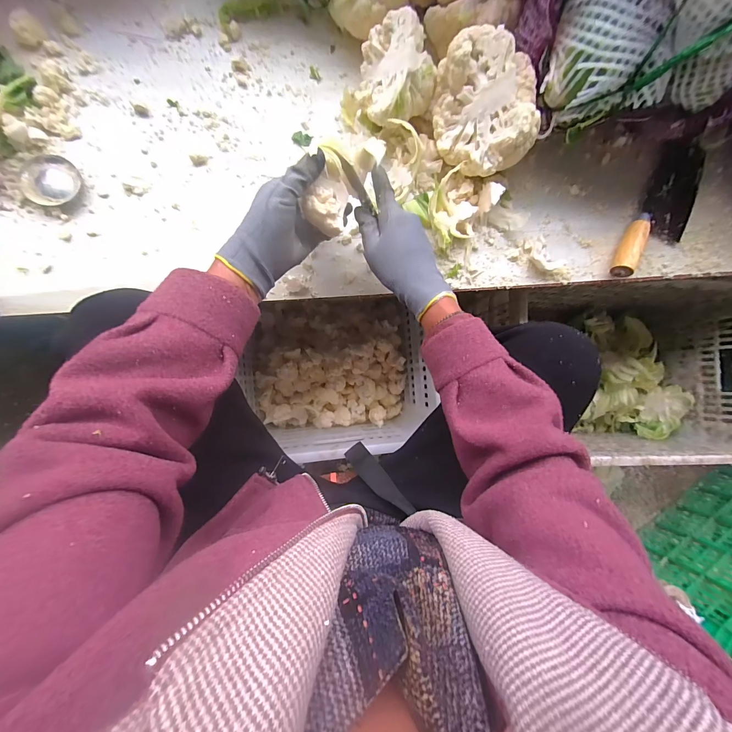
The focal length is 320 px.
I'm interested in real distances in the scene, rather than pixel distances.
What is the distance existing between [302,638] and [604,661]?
0.423 feet

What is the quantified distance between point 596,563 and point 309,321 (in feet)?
2.038

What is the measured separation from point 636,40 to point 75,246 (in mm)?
696

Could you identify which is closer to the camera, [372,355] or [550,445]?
[550,445]

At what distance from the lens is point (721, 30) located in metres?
0.324

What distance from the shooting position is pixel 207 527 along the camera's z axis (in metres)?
0.350

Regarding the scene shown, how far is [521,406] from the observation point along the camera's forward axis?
0.298 meters

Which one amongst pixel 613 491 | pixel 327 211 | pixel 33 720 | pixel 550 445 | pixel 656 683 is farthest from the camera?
pixel 613 491

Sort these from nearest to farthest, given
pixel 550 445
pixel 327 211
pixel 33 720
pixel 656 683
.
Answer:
pixel 33 720, pixel 656 683, pixel 550 445, pixel 327 211

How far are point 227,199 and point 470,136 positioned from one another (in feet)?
1.087

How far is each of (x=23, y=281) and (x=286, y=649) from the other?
0.511 meters

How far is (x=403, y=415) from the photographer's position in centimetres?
73.9

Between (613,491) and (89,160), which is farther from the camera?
(613,491)

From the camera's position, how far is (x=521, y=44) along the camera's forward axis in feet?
1.363

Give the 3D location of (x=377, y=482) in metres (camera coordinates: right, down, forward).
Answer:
(0.015, 0.157, 0.432)

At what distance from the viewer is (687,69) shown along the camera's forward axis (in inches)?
15.42

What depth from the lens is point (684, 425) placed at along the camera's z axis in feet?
2.473

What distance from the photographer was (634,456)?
1.884 feet

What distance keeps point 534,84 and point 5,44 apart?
0.653 m

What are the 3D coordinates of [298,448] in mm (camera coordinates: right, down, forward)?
(-112, 137, 535)

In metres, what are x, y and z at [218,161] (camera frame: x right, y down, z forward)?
(-0.197, -0.272, 0.431)

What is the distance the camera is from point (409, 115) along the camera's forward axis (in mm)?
423

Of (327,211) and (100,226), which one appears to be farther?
(100,226)
